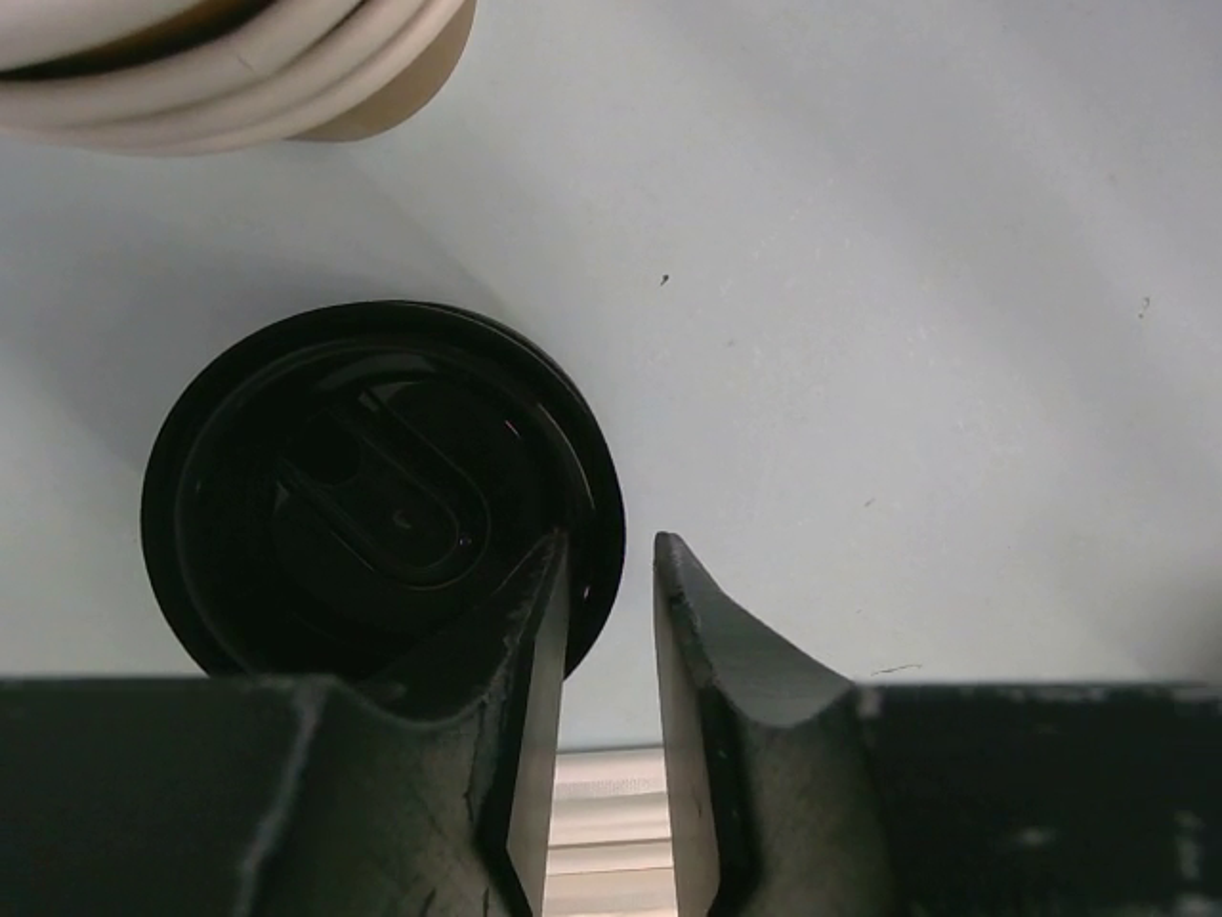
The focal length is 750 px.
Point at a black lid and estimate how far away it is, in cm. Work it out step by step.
Location: (354, 476)
Endpoints: (144, 500), (615, 479)
Apparent size = √((615 - 144)² + (500 - 479)²) = 471 px
Actual size ≈ 8.8 cm
Distance from the camera = focal length × actual size / apparent size = 750 × 8.8 / 471 = 14.0 cm
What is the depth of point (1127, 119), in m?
0.184
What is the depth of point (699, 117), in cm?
17.2
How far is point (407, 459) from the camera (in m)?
0.155
